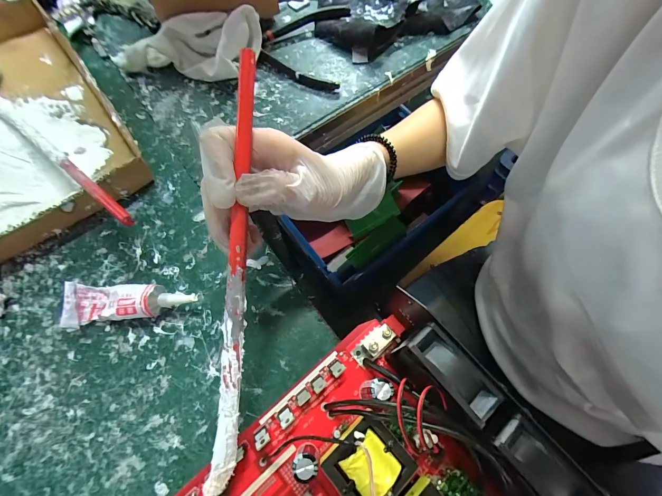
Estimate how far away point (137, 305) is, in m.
0.230
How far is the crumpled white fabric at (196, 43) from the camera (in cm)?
33.2
